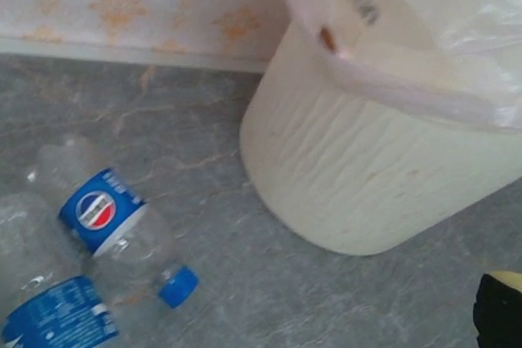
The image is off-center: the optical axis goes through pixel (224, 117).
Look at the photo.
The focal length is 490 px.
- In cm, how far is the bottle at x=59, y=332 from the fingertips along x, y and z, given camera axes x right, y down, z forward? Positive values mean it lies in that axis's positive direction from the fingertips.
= -10.1, 9.5, 20.2
